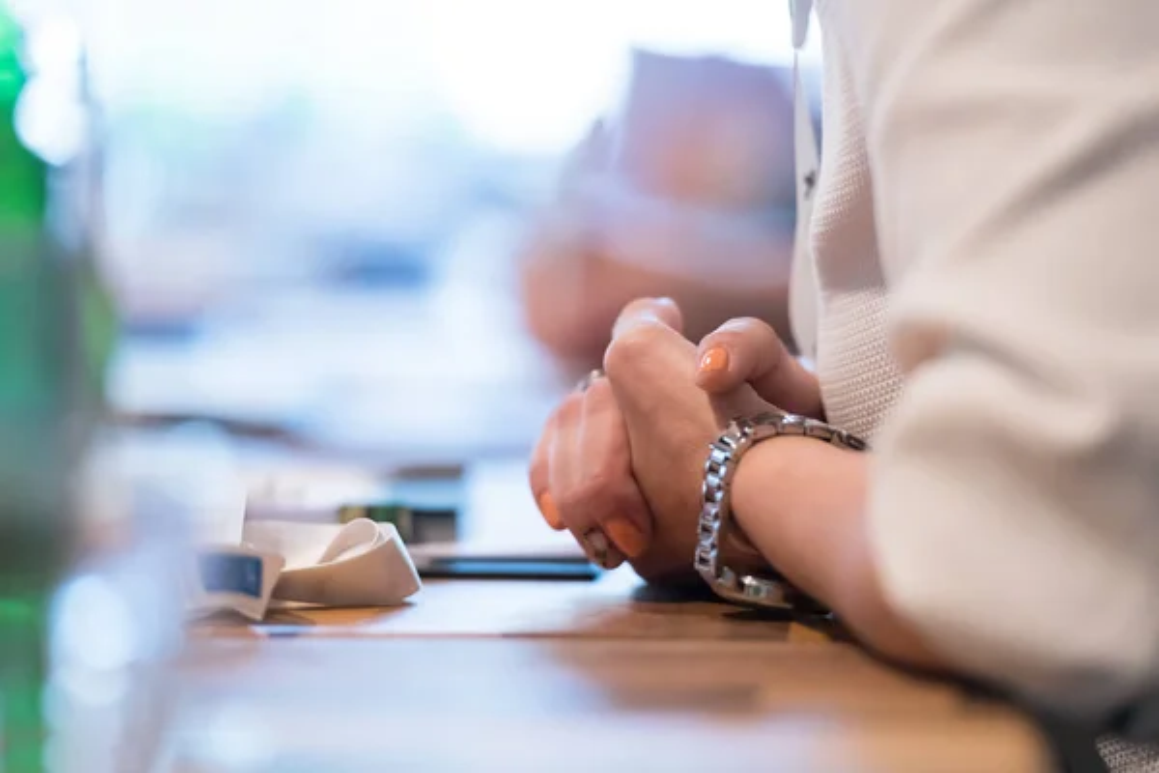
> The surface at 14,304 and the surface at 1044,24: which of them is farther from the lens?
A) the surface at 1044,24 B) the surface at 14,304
B)
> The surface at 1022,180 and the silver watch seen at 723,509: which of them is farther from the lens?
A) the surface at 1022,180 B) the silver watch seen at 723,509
B)
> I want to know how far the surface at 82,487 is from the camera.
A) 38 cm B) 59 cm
B)
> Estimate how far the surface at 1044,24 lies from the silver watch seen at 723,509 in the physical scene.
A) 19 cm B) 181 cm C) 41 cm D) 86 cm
A)
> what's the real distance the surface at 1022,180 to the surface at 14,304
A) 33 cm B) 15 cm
A)
